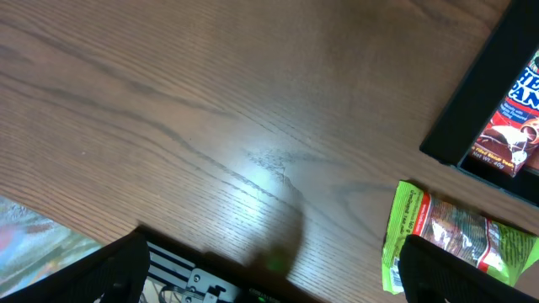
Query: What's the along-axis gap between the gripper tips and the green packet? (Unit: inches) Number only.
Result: 5.7
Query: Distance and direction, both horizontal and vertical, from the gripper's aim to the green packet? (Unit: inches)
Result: right by 9.6, down by 5.9
